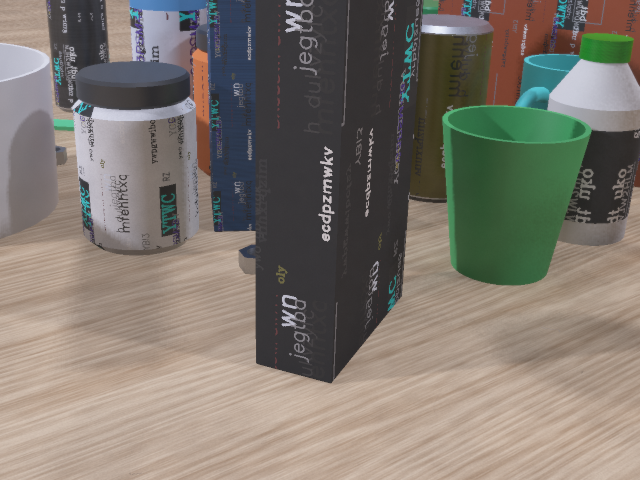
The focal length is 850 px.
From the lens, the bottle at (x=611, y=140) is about 507mm away.
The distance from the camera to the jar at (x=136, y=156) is 471mm.
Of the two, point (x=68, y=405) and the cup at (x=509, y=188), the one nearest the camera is point (x=68, y=405).
